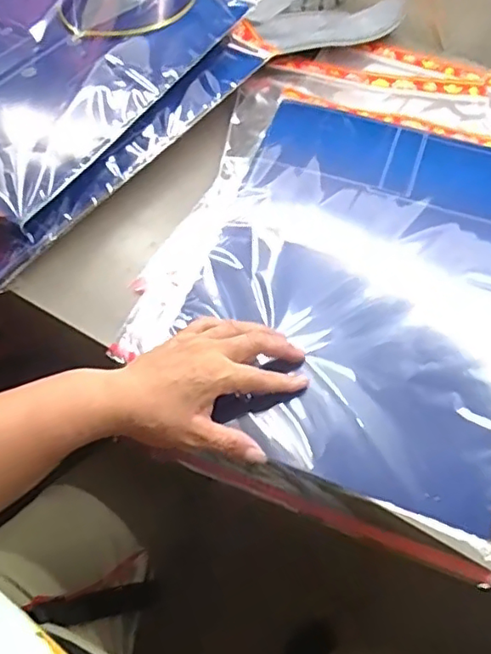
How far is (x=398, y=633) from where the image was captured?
0.970 meters

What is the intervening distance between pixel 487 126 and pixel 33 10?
55.8 centimetres

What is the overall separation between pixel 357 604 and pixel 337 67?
79.9cm

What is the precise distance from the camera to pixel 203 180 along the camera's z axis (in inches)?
25.27

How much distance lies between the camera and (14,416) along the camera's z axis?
0.414m

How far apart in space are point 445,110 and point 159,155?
1.151ft

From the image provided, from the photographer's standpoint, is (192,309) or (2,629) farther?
(192,309)

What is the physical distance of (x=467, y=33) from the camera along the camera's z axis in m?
0.878

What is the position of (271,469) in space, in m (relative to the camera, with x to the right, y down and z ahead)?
(0.019, 0.105, 0.452)

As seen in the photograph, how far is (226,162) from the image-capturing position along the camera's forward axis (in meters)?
0.630

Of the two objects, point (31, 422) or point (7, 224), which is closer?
point (31, 422)

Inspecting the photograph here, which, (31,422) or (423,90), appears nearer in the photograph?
(31,422)

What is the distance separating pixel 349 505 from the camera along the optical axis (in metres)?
0.449

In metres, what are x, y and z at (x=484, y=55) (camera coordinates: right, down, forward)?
(0.363, -0.416, 0.892)

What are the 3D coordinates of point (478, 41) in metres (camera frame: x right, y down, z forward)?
(0.350, -0.432, 0.881)

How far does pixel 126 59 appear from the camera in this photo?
62.6 cm

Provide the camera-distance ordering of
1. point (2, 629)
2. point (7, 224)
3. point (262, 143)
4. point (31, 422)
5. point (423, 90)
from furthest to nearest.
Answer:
1. point (423, 90)
2. point (262, 143)
3. point (7, 224)
4. point (31, 422)
5. point (2, 629)

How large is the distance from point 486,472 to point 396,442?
67 mm

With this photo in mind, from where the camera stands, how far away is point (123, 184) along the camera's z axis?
58.6 centimetres

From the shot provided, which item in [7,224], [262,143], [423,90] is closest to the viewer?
[7,224]

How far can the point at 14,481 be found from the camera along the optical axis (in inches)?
16.64

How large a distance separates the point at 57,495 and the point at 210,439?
0.338 m
